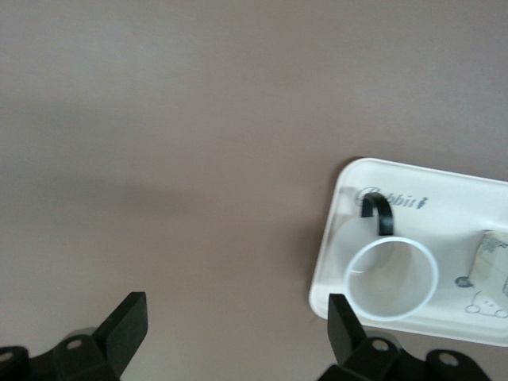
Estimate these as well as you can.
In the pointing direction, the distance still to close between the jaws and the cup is 21.2 centimeters.
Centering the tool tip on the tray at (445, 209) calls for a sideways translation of 24.2 centimeters to the right.
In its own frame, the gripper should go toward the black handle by 13.3 centimeters to the right and 4.3 centimeters up.
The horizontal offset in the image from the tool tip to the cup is 17.5 centimeters to the right.
